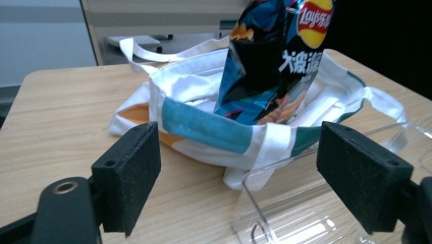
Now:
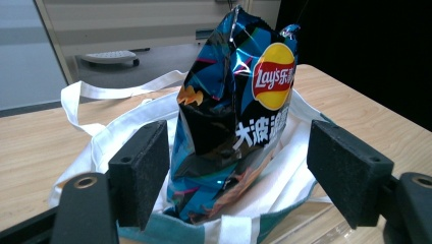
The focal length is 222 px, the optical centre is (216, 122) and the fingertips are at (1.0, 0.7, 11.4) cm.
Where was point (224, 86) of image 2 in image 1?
[276, 17]
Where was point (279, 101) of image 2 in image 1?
[317, 41]
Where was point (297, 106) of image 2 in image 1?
[324, 68]
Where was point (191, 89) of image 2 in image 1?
[243, 27]
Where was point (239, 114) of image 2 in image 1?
[285, 43]
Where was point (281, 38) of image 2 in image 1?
out of view
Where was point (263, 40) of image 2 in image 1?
out of view
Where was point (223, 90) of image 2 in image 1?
[275, 21]
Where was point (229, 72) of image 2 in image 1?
[282, 5]
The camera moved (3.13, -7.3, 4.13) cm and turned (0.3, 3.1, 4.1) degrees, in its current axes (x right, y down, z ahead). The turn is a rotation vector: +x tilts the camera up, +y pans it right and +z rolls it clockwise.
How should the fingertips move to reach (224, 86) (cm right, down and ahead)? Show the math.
In image 1: (276, 17)
Lens distortion: small
Without the rotation = (276, 17) rotated by (-0.3, -3.1, -4.1) degrees = (256, 16)
Disparity in y = 16 − 86 = -70 px
Pixels from centre = 16 − 122 = -106 px
Depth = (focal length × move down − pixels from centre × move ahead) / disparity = (222 × (-7.3) − (-106) × 4.13) / (-70) = (-1620.6 − (-437.78)) / (-70) = -1182.82 / (-70) = 16.9 cm
Right of the camera = (x − centre x) × depth / focal length = (224 − 216) × 16.9 / 222 = 0.6 cm
Down from the camera = (y − centre y) × depth / focal length = (86 − 122) × 16.9 / 222 = -2.7 cm
Offset = (right, down, depth) − fingertips = (0.6, -2.7, 16.9) − (1.0, 0.7, 11.4) = (-0.4, -3.4, 5.5) cm
If I closed now, would that point be between the fingertips? no
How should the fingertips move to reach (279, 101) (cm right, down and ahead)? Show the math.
In image 1: (317, 41)
Lens distortion: small
Without the rotation = (317, 41) rotated by (-0.3, -3.1, -4.1) degrees = (297, 38)
Disparity in y = 38 − 101 = -63 px
Pixels from centre = 38 − 122 = -84 px
Depth = (focal length × move down − pixels from centre × move ahead) / disparity = (222 × (-7.3) − (-84) × 4.13) / (-63) = (-1620.6 − (-346.92)) / (-63) = -1273.68 / (-63) = 20.2 cm
Right of the camera = (x − centre x) × depth / focal length = (279 − 216) × 20.2 / 222 = 5.7 cm
Down from the camera = (y − centre y) × depth / focal length = (101 − 122) × 20.2 / 222 = -1.9 cm
Offset = (right, down, depth) − fingertips = (5.7, -1.9, 20.2) − (1.0, 0.7, 11.4) = (4.7, -2.6, 8.8) cm
If I closed now, would that point be between the fingertips? no
